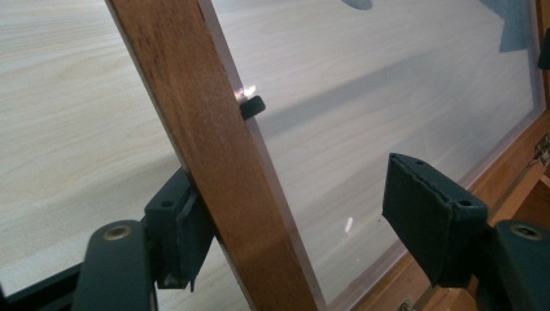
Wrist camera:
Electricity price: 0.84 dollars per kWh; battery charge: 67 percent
1. Estimate the distance between the camera and the rail at (214, 156). Measure in cm.
7.6 cm
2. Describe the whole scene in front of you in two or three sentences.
A brown wooden frame with a clear panel, which looks like a cabinet door, is seen at an angle above a pale wood-grain surface. My two black gripper fingers are apart, with one on either side of the frame's long wooden edge. A small black tab sits on the inner side of that edge, and part of a metal hinge shows at the right.
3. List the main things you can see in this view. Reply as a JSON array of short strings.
["brown wooden frame", "clear panel in the frame", "small black tab on the frame's edge", "metal hinge", "pale wood-grain surface", "two black gripper fingers"]
4. Compute the depth of point (170, 248) in camera coordinates. Measure in cm.
7.0 cm
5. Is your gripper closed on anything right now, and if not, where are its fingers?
No, they are open around a wooden frame edge.
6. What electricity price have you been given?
0.84 dollars per kWh
7. I'm checking: point (475, 130) further than 18 cm from the camera? Write 1 for yes and 0 for no.
1
